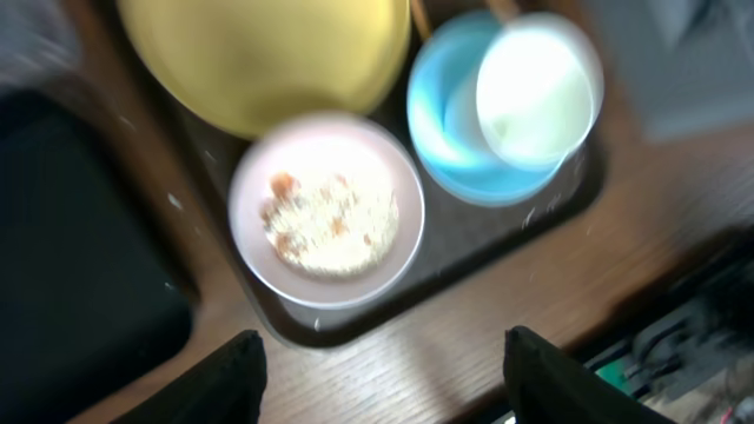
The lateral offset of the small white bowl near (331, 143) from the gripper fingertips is 3.3 centimeters left.
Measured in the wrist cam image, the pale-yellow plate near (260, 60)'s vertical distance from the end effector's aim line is 5.0 centimeters up.
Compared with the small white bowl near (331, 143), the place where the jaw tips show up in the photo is lower.
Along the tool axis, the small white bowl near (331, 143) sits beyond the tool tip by 18.7 centimeters.
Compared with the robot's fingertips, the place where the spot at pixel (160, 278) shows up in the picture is higher.
